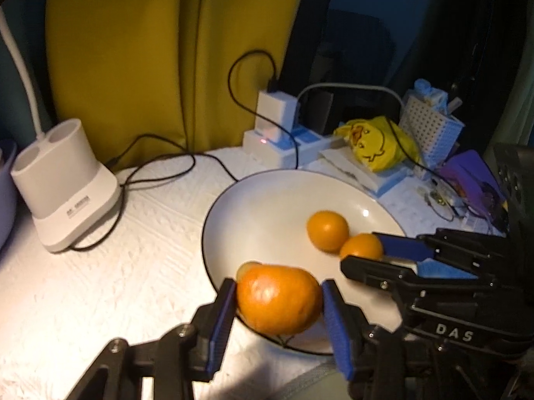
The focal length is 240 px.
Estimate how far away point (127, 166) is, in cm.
24.0
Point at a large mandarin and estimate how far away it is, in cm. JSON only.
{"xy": [277, 306], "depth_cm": 9.9}
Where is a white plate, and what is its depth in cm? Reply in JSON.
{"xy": [264, 198], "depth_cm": 21.8}
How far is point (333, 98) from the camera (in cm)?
27.2
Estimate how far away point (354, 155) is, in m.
0.31
